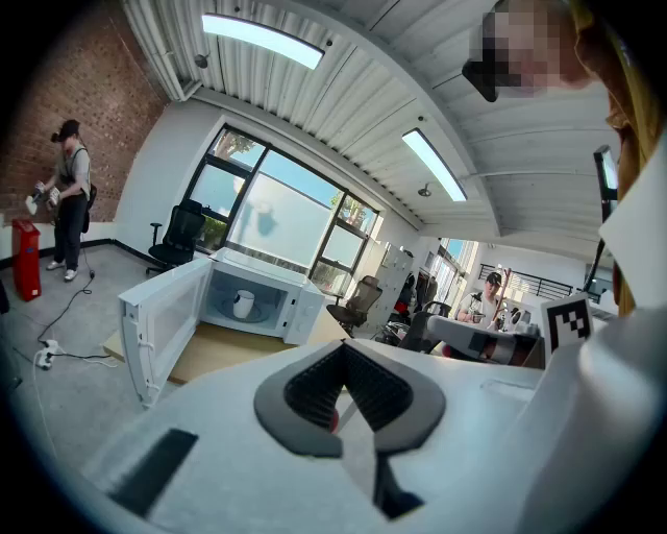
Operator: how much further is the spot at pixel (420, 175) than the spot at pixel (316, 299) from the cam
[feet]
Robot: 5.0
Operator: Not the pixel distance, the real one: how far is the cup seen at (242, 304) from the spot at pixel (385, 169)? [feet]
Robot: 9.4
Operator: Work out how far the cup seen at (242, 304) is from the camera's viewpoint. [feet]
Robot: 1.8
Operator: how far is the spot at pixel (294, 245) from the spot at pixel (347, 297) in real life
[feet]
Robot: 5.3
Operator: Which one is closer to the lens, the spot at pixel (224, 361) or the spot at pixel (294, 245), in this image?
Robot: spot at pixel (224, 361)
